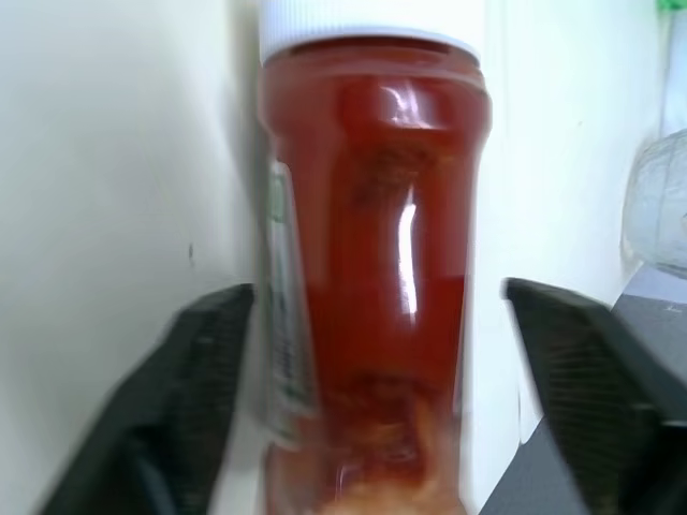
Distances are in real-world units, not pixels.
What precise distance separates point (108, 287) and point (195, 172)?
0.105 ft

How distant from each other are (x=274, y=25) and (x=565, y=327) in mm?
80

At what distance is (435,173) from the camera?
8.3cm

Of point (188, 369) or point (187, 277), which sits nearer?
point (188, 369)

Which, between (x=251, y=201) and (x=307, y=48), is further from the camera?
(x=251, y=201)

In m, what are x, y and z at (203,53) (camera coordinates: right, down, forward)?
(-0.031, -0.047, 0.096)

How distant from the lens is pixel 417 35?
3.01 inches

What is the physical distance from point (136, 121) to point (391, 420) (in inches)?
3.22

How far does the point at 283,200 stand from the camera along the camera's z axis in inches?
3.40

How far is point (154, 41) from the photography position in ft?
0.292

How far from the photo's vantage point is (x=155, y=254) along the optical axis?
0.311 feet

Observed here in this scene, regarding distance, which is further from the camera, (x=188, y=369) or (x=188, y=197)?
(x=188, y=197)

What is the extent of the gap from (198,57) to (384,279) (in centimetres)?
6.6

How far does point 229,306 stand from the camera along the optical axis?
80mm

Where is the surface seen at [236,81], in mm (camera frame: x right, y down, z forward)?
(-25, -43, 103)

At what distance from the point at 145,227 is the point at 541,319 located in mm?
86

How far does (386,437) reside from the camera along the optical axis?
8.6 cm

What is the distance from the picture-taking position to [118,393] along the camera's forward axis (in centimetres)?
6.2

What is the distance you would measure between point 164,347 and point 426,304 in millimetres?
50

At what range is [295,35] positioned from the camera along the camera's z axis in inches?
3.11

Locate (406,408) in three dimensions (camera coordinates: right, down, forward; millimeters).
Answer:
(14, 31, 87)
